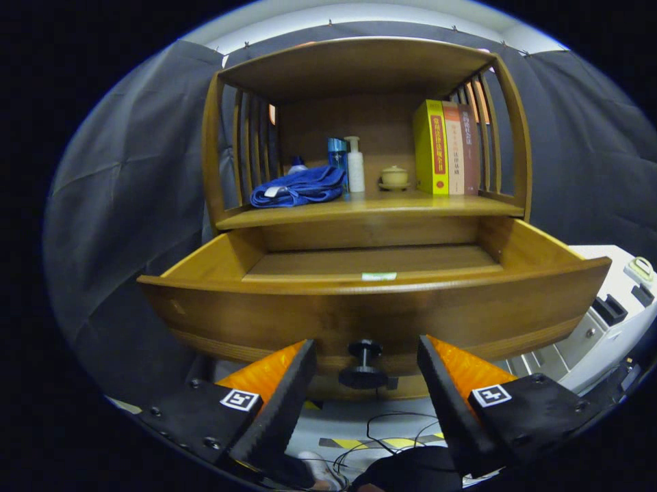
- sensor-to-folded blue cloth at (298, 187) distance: 17.6 in
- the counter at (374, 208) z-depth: 13.1 in
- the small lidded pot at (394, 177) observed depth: 22.0 in
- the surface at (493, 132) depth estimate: 12.2 in
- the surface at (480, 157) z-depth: 16.3 in
